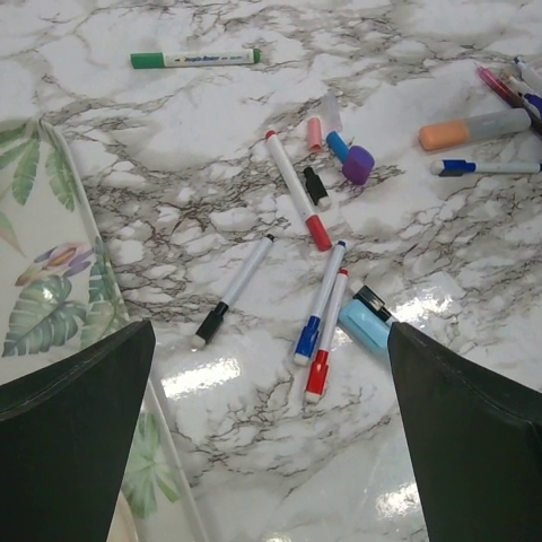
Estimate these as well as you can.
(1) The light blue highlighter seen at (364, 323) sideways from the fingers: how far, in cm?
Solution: 6.5 cm to the right.
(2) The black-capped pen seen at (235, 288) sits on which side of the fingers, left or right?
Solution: Left.
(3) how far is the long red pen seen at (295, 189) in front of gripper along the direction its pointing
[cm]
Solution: 22.7 cm.
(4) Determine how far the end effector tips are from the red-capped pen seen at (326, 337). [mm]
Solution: 207 mm.
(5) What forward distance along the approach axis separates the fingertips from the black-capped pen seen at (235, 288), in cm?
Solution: 14.2 cm.
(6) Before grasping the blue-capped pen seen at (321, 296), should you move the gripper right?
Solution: Yes.
